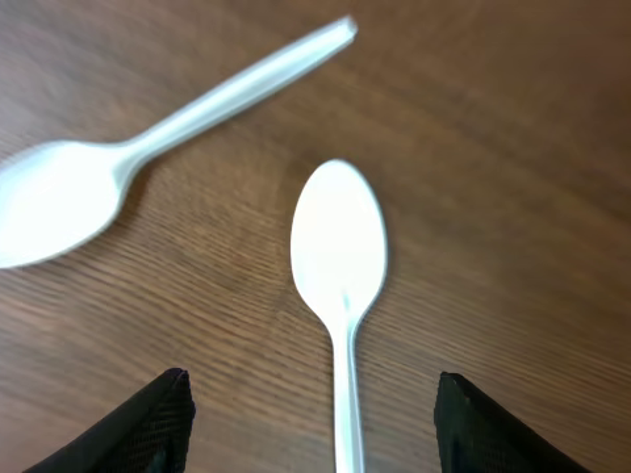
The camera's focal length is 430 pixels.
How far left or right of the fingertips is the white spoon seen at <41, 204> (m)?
0.098 metres to the left

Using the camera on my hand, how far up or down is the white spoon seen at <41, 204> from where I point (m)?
0.018 metres up

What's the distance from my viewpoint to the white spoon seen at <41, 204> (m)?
0.153 metres

